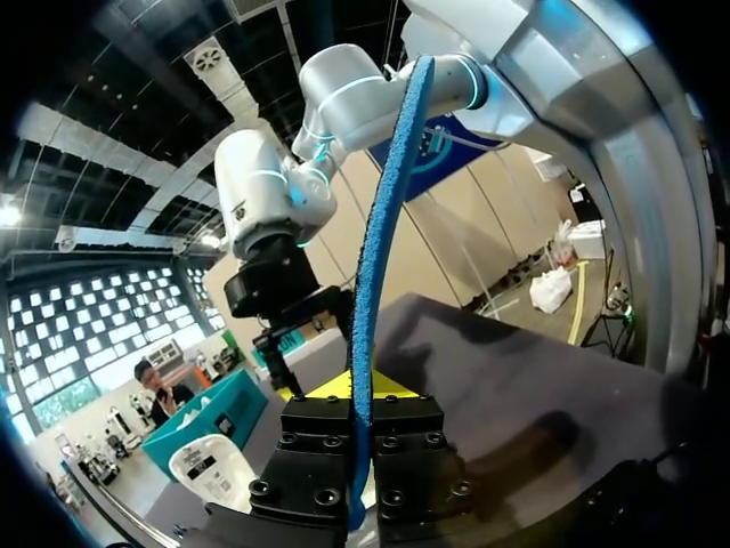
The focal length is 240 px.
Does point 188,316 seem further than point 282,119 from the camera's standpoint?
Yes

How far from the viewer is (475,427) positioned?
8.59 inches

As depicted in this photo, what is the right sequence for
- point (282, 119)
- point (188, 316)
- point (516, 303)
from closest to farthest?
point (516, 303)
point (282, 119)
point (188, 316)

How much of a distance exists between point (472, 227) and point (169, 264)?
8592 mm

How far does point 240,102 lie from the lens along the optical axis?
3425mm

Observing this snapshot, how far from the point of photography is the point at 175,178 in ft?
12.888

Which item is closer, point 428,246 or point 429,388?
point 429,388

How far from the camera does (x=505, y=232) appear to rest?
6.970ft

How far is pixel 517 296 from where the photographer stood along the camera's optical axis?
1.847 m

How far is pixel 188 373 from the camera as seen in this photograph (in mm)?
2358

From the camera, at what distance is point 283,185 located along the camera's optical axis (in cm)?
27.9

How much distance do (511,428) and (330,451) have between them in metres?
0.229

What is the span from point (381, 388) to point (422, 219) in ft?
6.997

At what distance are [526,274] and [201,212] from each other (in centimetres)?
786.9

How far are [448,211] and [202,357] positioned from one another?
21.222ft

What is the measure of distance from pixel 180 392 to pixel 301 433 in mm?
2108

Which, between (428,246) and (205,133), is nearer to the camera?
(428,246)

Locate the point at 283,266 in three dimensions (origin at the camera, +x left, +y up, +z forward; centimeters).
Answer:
(7.4, 1.2, 21.5)

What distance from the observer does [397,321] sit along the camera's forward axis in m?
0.753

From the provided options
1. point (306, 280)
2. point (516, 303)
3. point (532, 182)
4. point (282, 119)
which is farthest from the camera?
point (282, 119)

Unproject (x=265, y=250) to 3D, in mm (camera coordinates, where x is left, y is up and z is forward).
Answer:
(109, 33, 252)

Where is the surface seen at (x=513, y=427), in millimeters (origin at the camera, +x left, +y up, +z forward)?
(-158, -155, 181)

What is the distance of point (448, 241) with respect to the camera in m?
2.106
